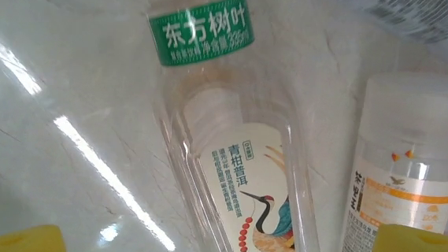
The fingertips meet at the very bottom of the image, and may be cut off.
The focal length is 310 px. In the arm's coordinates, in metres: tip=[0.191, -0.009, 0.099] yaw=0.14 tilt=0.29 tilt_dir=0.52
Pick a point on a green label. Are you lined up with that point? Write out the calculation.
Green label: pixel (209, 31)
Where the gripper would land: (197, 188)
Error right in the picture ≈ 0.007 m
Error up in the picture ≈ 0.058 m
Picture right, in the arm's axes = (cos(yaw), sin(yaw)) = (cos(0.14), sin(0.14)) = (0.990, 0.140)
Picture up, in the arm's axes = (-sin(yaw), cos(yaw)) = (-0.140, 0.990)
Move = error right × picture right + error up × picture up = 0.007 × (0.990, 0.140) + 0.058 × (-0.140, 0.990) = (-0.001, 0.058) m
New position = tip + move = (0.191, -0.009) + (-0.001, 0.058) = (0.190, 0.049) m
Distance to move = √((-0.001)² + 0.058²) = 0.058 m
Lined up (within 0.02 m)? 0.058 ≥ 0.02, so no
